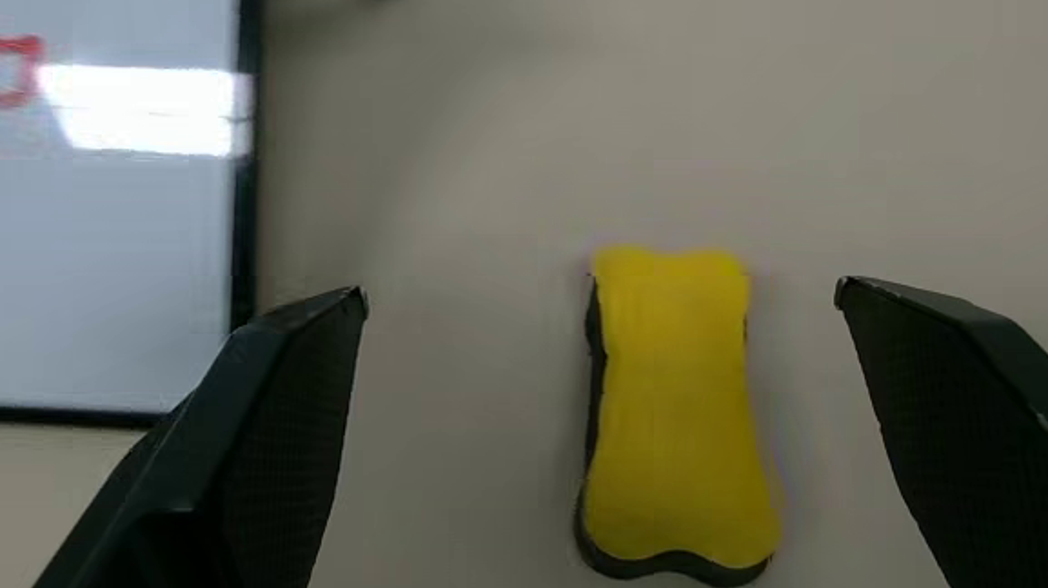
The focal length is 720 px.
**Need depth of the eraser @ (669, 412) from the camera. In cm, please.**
It's about 15 centimetres away.

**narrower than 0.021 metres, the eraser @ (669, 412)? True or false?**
False

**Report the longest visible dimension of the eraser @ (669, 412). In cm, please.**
Probably 7 centimetres.

